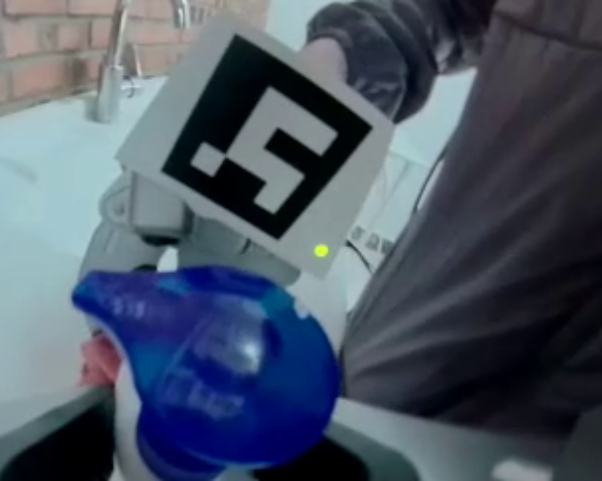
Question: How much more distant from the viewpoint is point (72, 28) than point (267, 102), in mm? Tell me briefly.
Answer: Just about 245 mm.

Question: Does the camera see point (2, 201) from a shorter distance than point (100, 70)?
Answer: yes

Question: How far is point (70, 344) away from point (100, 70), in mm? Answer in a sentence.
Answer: I get 464 mm.

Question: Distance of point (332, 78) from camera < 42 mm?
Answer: no

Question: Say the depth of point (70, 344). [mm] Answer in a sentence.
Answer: Point (70, 344) sits about 162 mm away.

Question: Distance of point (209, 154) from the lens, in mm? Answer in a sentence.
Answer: I'd say 94 mm.

